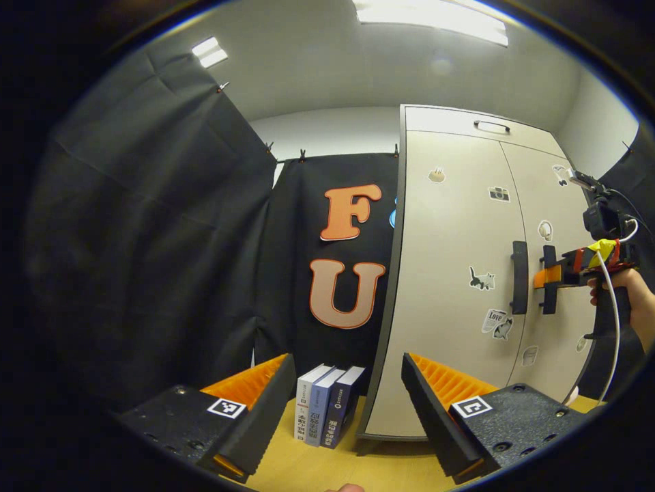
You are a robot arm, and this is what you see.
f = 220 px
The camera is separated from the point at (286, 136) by 186.9 centimetres.
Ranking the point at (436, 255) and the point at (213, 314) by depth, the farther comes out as the point at (213, 314).
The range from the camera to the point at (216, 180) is 77.0 centimetres.
